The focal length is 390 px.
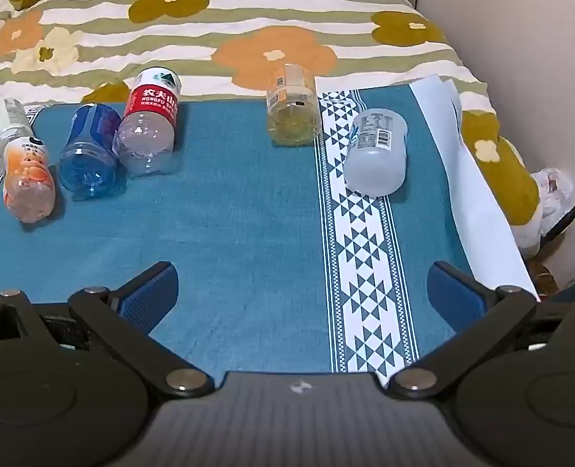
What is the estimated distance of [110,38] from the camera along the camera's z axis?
919mm

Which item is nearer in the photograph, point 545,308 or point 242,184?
point 545,308

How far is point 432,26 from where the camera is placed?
3.057 ft

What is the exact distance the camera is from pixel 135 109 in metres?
0.367

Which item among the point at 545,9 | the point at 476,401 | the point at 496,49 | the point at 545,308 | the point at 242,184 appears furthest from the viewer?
the point at 496,49

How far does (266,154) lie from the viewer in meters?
0.417

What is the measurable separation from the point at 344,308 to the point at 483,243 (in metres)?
0.127

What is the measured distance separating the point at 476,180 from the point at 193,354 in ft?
0.934

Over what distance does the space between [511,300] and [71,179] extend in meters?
0.393

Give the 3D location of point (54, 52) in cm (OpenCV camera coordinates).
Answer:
(-69.2, -49.9, 90.3)

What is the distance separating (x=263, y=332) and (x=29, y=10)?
4.761ft

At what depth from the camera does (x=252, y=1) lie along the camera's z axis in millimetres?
983

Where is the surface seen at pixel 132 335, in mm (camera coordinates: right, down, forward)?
(-31, 22, 74)

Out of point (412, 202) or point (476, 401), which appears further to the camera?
point (412, 202)

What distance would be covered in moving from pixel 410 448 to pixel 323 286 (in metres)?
0.284

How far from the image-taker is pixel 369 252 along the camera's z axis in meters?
0.349

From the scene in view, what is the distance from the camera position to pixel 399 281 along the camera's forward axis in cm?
33.1

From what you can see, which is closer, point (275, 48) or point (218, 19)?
point (275, 48)

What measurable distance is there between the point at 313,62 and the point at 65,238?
0.686 m

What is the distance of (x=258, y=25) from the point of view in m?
0.917

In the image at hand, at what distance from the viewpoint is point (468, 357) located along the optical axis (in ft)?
0.211

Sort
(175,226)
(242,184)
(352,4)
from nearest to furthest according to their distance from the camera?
(175,226), (242,184), (352,4)

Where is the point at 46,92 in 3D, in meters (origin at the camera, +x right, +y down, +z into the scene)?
(-0.600, -0.322, 0.782)
